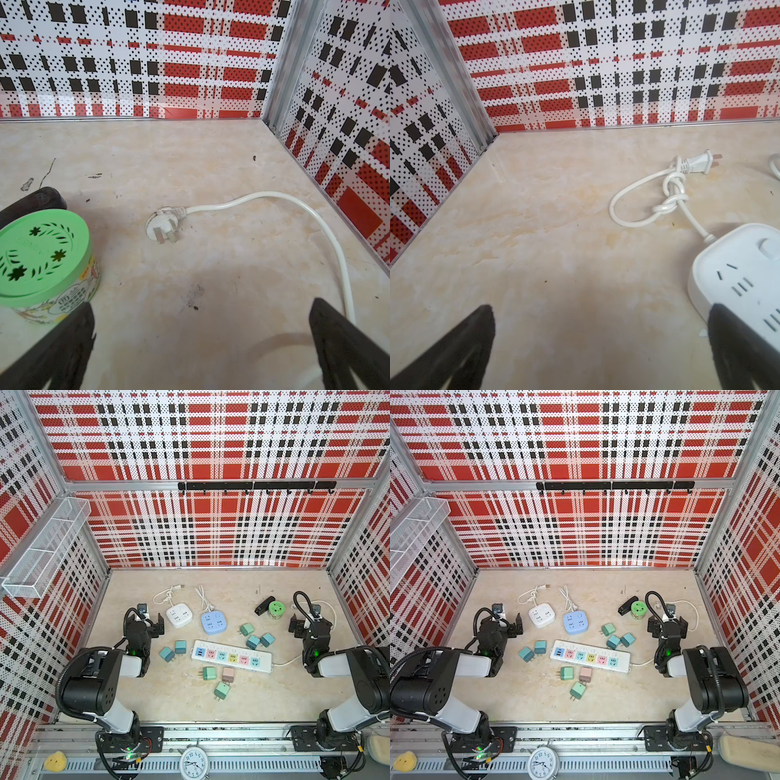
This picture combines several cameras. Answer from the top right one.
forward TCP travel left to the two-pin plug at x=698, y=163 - 0.21 meters
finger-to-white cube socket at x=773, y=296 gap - 0.14 meters
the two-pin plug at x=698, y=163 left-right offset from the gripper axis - 0.13 meters to the right
